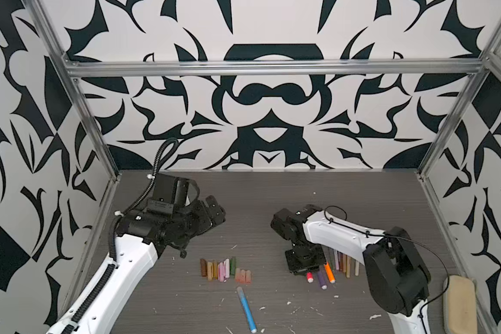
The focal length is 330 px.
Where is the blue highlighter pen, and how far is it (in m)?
(242, 296), 0.906 m
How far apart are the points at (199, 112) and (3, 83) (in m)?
0.521
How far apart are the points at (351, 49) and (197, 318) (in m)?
0.862
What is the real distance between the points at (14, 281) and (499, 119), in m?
1.308
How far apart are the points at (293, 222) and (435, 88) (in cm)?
68.5
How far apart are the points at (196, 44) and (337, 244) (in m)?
0.675
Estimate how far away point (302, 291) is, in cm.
93.2
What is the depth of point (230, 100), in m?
1.053
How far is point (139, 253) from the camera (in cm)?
50.5
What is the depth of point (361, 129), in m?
1.151
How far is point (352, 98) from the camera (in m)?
1.056
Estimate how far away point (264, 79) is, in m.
1.004
